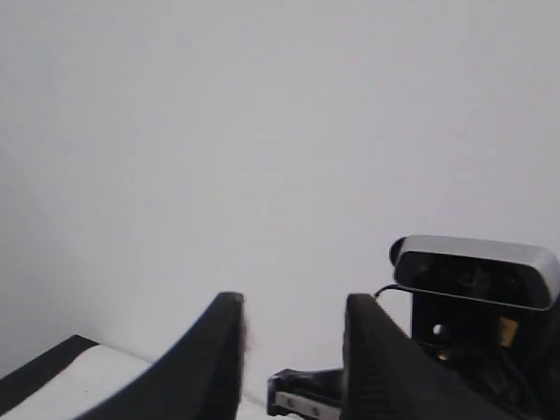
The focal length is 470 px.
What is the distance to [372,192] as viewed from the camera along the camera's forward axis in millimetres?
568

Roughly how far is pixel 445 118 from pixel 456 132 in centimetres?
2.0

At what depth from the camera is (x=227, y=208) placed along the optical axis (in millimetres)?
632

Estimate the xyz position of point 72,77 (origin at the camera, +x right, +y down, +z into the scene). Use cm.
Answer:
(-28.1, -17.9, 64.0)

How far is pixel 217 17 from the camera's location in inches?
22.49

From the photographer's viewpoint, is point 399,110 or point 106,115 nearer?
point 399,110

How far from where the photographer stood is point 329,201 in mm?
586

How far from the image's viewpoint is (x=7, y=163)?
69.7 centimetres

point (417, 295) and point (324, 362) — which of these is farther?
point (324, 362)

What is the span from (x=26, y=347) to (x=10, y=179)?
282 millimetres

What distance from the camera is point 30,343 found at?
2.566ft

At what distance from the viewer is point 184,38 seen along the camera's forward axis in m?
0.59

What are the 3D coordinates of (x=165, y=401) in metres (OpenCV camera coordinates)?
(-0.017, 0.029, 0.072)

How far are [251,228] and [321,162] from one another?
132 mm

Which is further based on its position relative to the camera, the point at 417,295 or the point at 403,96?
the point at 403,96

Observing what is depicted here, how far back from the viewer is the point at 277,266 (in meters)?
0.63

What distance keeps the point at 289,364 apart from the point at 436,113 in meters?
0.38

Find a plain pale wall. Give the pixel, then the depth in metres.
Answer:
[265,131], 0.590 metres
